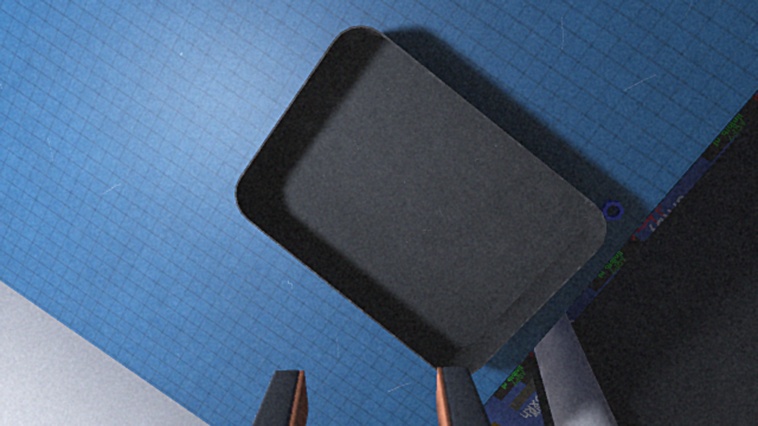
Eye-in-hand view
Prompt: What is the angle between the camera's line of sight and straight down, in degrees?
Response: Roughly 16°

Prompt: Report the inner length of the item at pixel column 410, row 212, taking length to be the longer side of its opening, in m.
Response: Roughly 0.26 m

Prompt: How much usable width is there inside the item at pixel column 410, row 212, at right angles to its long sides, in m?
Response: Roughly 0.19 m

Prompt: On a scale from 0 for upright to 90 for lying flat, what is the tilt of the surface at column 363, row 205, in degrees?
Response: Roughly 90°

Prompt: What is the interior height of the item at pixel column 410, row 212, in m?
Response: Roughly 0.05 m

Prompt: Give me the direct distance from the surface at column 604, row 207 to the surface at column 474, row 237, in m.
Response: Roughly 0.11 m

